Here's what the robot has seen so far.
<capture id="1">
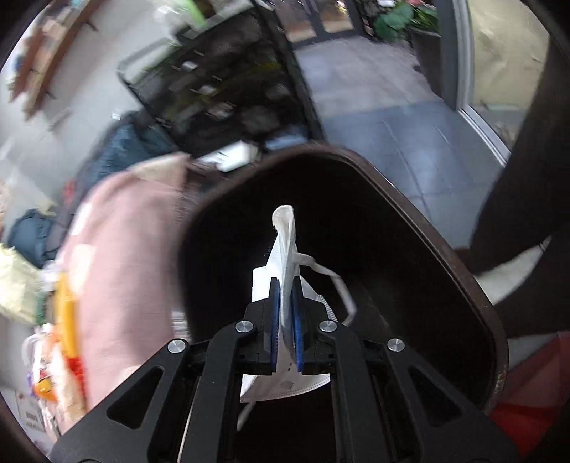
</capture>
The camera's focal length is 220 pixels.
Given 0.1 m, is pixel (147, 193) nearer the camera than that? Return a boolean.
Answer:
false
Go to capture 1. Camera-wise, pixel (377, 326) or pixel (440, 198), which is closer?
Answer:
pixel (377, 326)
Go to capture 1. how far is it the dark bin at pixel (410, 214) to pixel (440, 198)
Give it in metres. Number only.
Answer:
0.830
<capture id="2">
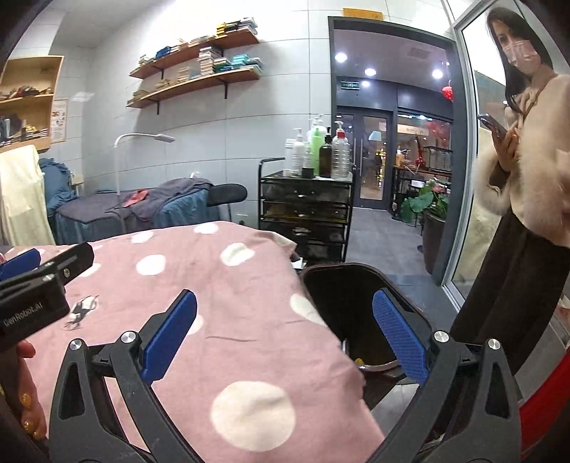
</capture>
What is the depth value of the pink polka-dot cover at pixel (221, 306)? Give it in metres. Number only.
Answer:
0.305
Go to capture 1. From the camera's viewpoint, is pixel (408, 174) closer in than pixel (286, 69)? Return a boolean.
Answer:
false
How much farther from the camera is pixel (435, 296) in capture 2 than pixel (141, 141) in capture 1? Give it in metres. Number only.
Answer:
0.453
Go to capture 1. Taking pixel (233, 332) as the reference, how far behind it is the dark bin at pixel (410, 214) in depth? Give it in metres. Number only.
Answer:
0.071
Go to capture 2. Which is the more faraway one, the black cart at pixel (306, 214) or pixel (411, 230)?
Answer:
pixel (411, 230)
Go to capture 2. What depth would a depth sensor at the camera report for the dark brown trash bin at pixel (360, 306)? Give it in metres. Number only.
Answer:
0.528
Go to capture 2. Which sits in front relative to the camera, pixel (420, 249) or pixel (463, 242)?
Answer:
pixel (463, 242)
